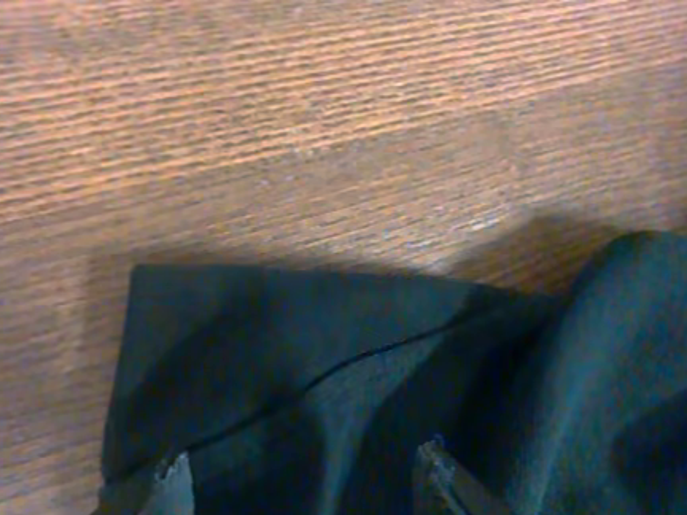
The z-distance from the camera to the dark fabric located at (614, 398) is fourteen centimetres.
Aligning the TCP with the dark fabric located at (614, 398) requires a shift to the right.
